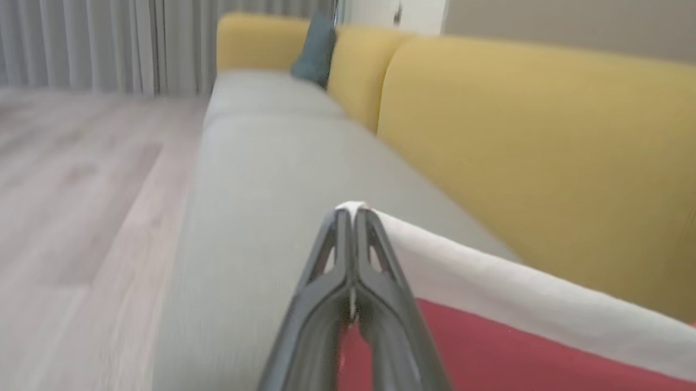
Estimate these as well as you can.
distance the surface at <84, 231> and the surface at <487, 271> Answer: 55.7in.
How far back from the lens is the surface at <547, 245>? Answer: 26.4in.
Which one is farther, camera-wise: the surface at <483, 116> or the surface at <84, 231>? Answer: The surface at <84, 231>.
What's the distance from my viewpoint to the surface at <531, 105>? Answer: 28.6in.
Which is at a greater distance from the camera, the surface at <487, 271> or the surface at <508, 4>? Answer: The surface at <508, 4>.
